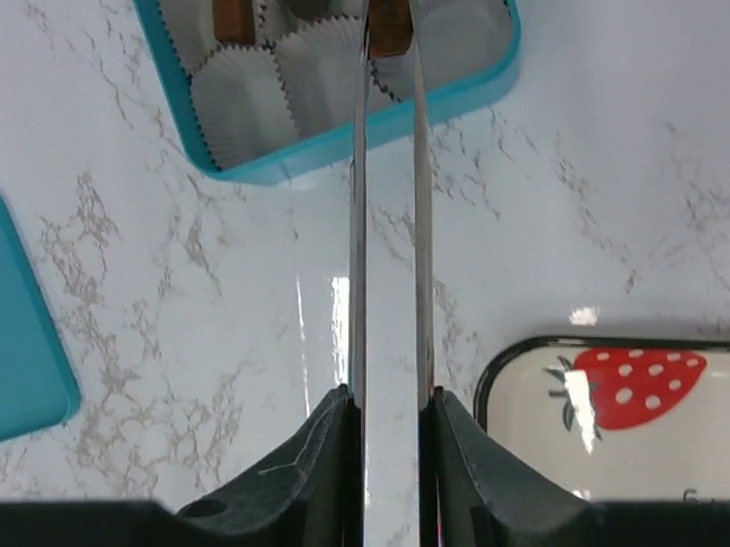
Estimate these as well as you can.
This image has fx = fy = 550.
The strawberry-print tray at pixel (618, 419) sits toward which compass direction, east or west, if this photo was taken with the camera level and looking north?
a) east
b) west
a
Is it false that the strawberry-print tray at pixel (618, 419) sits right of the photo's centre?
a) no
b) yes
a
